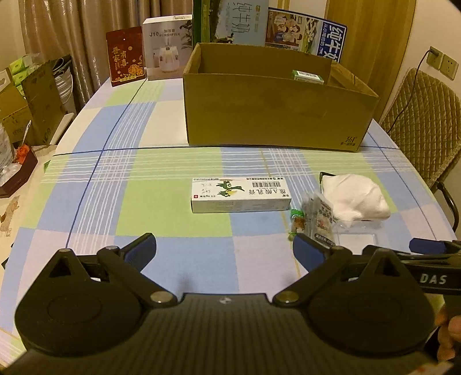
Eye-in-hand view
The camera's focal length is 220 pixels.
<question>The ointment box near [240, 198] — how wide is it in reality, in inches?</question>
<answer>About 1.8 inches.</answer>
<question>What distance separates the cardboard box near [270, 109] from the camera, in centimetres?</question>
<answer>I'd say 30.8 centimetres.</answer>
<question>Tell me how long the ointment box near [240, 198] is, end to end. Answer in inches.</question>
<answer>About 4.9 inches, I think.</answer>
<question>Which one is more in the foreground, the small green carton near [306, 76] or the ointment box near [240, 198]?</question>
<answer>The ointment box is the nearer one.</answer>
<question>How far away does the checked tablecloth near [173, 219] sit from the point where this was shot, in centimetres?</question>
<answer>Estimated at 26.2 centimetres.</answer>
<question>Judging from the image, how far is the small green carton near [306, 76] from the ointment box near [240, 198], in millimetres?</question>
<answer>That's roughly 248 millimetres.</answer>
